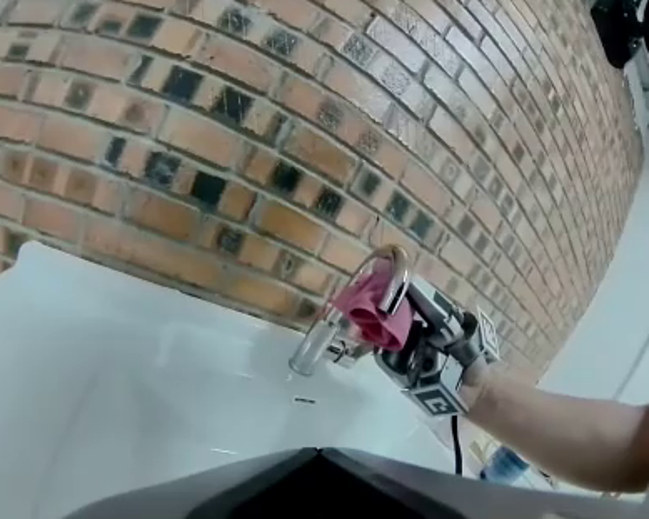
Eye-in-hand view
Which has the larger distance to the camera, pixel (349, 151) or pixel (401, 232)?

pixel (401, 232)

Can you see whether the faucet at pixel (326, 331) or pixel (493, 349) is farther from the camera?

the faucet at pixel (326, 331)

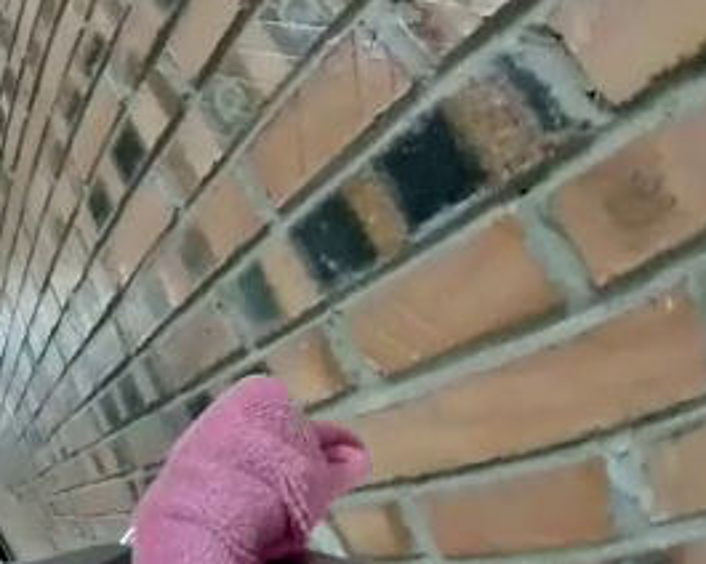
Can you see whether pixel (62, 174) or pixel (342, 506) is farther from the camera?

pixel (62, 174)

